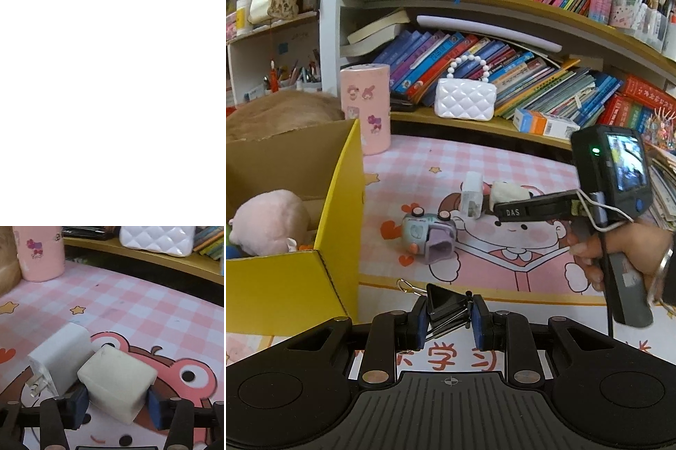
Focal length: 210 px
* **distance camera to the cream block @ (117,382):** 12.9 cm
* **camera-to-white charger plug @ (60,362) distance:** 15.3 cm
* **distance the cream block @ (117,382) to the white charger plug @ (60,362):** 4.9 cm
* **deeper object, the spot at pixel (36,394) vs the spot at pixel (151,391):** The spot at pixel (36,394)
